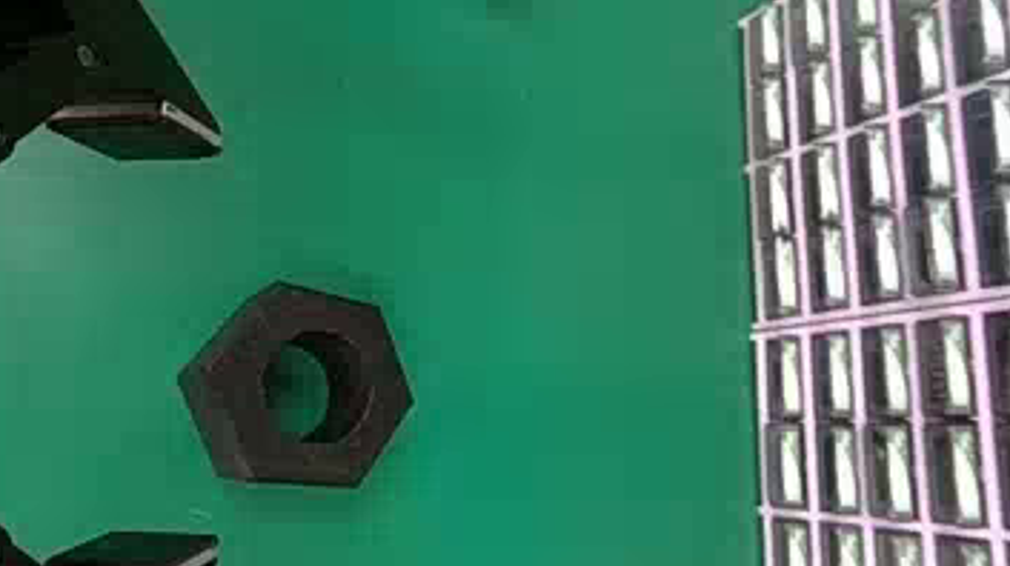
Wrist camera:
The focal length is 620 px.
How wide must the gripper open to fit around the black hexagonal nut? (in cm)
About 9.9 cm, judging by the image.
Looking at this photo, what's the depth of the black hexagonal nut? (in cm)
I'd say 24.8 cm.
